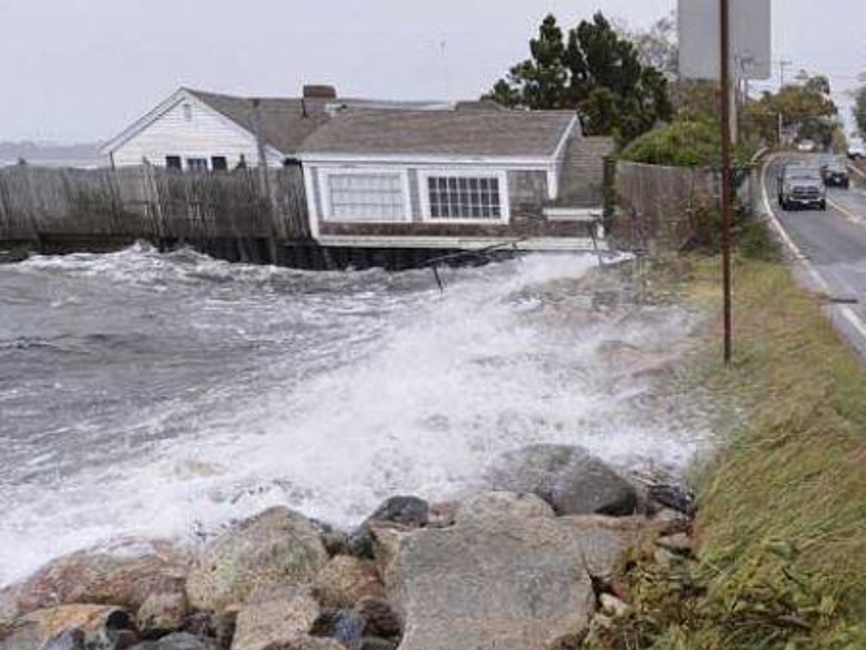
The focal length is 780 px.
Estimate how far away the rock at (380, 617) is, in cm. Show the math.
Endpoints: (353, 605), (399, 634)
Real span ~ 27.8 cm
Span in pixels = sqrt((399 - 353)**2 + (634 - 605)**2) = 54 px
Distance = focal length * real span / span in pixels = 780 * 27.8 / 54 = 401.6 cm
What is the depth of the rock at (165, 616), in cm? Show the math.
Endpoints: (134, 614), (189, 614)
Real span ~ 31.4 cm
Span in pixels = 189 - 134 = 55 px
Distance = focal length * real span / span in pixels = 780 * 31.4 / 55 = 445.3 cm
